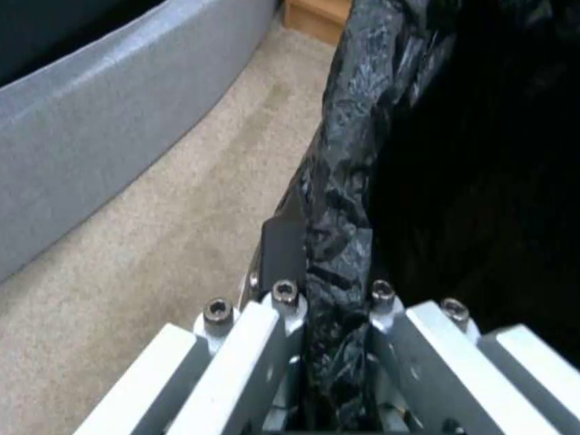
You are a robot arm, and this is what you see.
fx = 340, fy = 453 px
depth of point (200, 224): 21.9 inches
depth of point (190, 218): 22.1 inches
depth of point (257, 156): 25.8 inches
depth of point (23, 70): 16.0 inches
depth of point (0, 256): 17.1 inches
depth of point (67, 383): 16.0 inches
